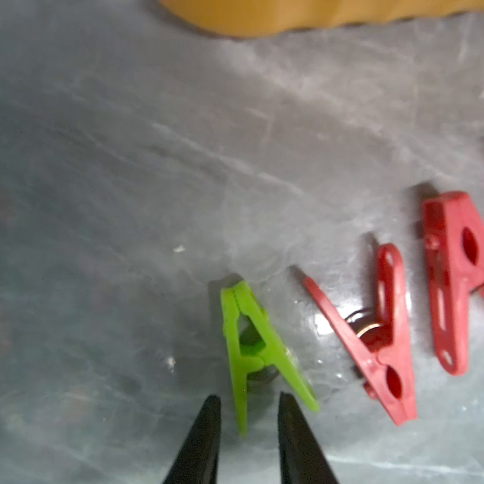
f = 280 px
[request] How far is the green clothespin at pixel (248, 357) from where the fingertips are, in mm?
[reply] 18 millimetres
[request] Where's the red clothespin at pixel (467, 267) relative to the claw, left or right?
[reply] right
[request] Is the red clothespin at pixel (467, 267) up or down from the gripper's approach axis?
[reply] up
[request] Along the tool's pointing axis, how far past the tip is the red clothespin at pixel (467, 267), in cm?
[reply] 1.1 centimetres
